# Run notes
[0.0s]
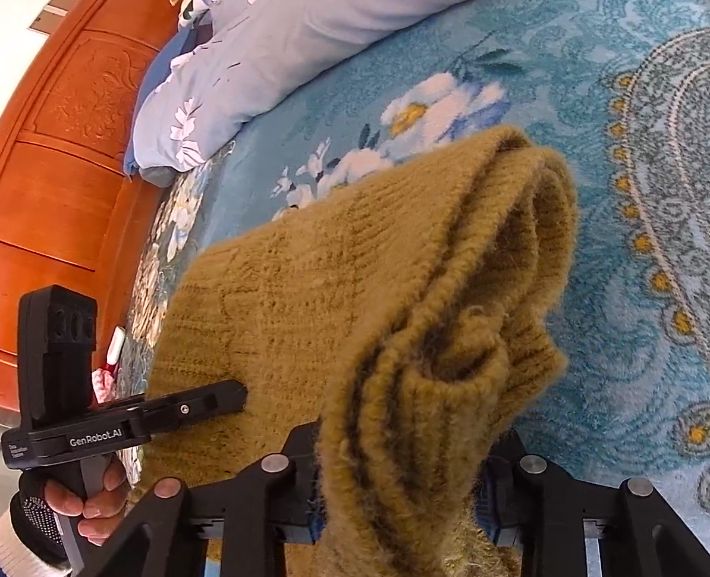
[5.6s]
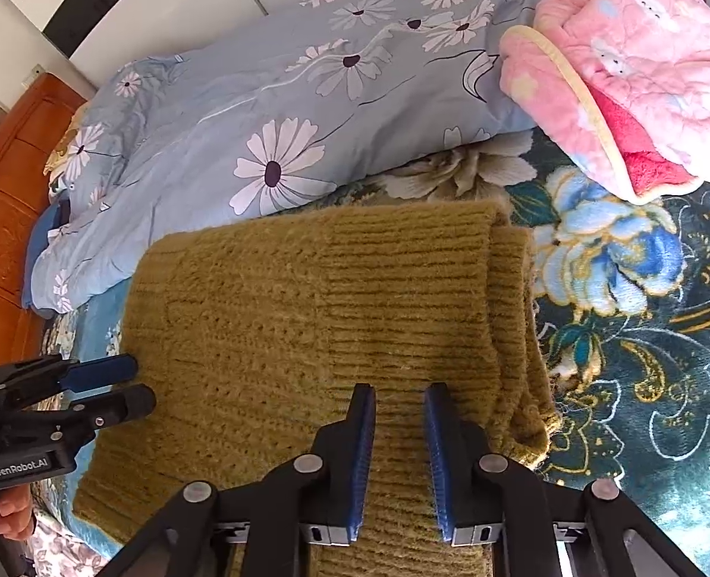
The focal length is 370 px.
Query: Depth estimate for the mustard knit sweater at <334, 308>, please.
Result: 13.8 cm
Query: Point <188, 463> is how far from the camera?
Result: 16.6 cm
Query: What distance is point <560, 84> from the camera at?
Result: 28.6 cm
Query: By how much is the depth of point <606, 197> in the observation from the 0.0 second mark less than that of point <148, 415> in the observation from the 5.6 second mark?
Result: 6.4 cm
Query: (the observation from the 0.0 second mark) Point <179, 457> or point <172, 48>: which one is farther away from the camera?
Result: point <172, 48>
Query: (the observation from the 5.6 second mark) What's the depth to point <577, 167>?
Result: 35.9 cm
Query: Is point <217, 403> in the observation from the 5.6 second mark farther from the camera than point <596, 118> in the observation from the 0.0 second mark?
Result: yes
